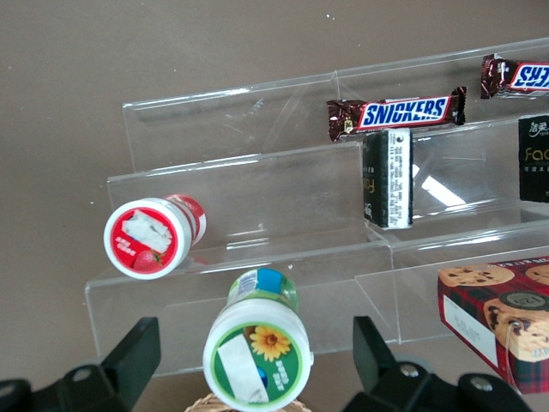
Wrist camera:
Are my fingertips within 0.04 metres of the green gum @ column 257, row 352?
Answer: Yes.
